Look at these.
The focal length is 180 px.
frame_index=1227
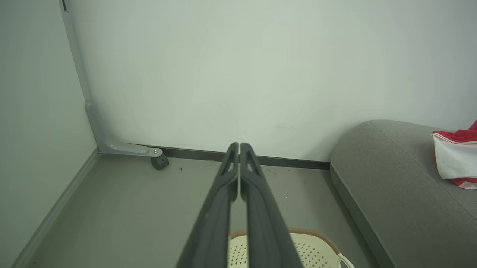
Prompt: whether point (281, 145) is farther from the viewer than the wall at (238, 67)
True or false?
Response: true

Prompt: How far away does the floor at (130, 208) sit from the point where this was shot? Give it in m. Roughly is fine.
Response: 0.55 m

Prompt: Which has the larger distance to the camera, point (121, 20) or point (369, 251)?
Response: point (369, 251)

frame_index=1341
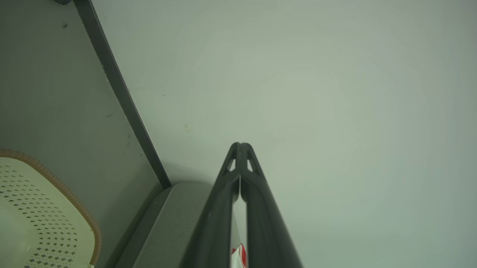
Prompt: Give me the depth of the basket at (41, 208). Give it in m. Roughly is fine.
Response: 0.30 m

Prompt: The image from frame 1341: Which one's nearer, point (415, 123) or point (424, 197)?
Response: point (415, 123)

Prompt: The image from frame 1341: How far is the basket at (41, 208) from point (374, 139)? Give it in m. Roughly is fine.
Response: 0.82 m

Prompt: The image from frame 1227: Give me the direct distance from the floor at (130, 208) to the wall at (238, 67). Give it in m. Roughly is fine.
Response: 0.55 m

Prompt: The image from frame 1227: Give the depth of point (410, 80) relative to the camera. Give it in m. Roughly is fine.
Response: 0.60 m

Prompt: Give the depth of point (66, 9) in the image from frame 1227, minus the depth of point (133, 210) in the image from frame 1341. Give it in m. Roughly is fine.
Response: -0.27 m

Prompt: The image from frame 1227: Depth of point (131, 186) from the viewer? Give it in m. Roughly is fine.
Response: 0.60 m

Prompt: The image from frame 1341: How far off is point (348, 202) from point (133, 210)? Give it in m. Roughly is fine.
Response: 0.82 m

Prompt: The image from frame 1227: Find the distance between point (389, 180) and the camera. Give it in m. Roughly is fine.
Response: 0.50 m

